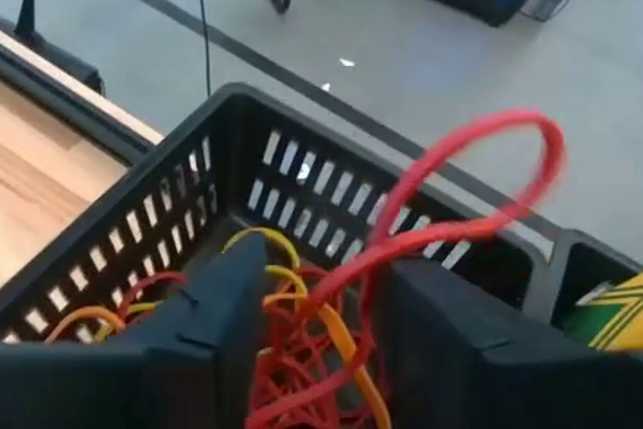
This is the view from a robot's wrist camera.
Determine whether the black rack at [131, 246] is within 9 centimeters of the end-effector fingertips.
yes

